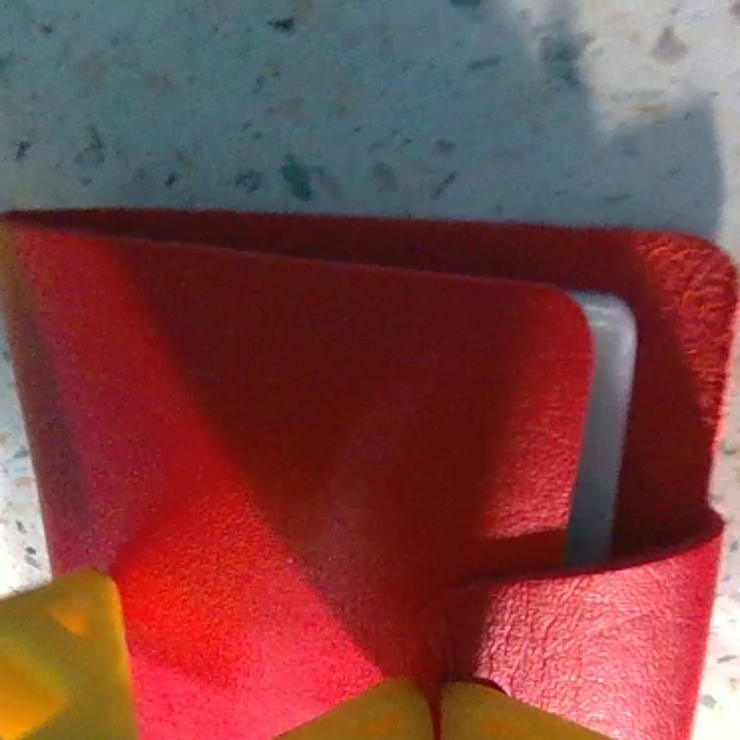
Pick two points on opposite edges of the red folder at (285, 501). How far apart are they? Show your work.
Real size ≈ 8.3 cm
Opposite edges: (42, 501), (705, 501)
Size in the image = 705 - 42 = 663 px
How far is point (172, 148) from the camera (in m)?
0.092
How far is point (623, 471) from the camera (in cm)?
8.8
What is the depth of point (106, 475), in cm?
9.5
